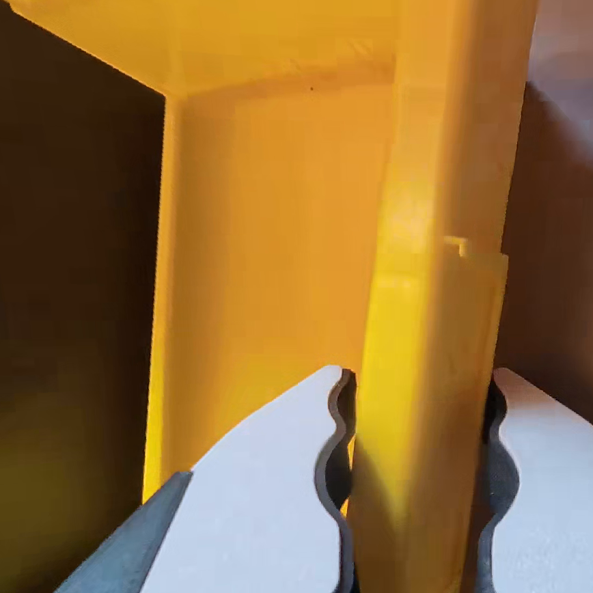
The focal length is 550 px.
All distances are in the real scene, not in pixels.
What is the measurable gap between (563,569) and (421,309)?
0.049 meters

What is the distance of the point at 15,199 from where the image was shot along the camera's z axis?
0.662ft

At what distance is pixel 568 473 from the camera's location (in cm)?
8.1

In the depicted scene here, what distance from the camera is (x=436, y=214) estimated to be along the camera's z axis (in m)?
0.096

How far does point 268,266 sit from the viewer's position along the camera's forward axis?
0.195m

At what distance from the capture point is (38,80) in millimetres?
207

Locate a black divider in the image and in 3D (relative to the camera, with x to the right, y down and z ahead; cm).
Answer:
[26,292], at (-8.1, 0.2, 20.3)

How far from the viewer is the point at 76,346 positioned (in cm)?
21.5

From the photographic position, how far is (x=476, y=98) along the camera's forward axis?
0.326 ft

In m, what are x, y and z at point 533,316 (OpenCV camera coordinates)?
(0.063, 0.005, 0.138)

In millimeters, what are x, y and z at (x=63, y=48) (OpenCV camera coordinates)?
(-66, -72, 213)

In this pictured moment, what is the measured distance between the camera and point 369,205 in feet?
0.542
